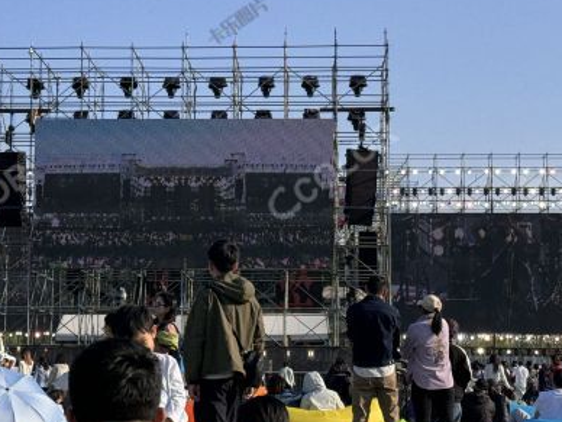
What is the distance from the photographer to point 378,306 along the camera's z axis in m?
10.0

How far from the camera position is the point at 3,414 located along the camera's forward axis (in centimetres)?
698

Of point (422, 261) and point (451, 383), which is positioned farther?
point (422, 261)

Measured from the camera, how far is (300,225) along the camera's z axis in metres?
27.9

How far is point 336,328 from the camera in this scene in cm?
2913

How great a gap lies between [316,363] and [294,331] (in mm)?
1326

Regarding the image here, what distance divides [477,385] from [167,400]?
39.6 ft

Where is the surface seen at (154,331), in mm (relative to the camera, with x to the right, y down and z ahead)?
(-613, 582, 5934)

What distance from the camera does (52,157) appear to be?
28033 millimetres

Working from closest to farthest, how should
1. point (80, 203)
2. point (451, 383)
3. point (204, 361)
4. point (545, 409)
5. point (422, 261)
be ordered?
point (204, 361) < point (451, 383) < point (545, 409) < point (80, 203) < point (422, 261)

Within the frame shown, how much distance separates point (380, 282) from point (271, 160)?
1800 centimetres

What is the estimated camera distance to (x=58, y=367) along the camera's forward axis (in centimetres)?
1999

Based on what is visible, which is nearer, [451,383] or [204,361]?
[204,361]

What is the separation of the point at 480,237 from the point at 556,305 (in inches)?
113

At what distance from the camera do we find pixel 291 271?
1166 inches

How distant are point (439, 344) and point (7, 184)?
2027 cm

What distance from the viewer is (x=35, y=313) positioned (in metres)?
30.1

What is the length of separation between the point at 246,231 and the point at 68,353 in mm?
5561

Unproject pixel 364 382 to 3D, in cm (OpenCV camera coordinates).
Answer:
(68, 140, 1015)

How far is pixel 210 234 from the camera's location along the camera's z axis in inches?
1099

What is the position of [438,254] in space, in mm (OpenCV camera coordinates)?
(4516, 1257, 35969)

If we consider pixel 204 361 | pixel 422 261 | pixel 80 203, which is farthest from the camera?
pixel 422 261

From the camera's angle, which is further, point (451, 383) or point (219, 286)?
point (451, 383)
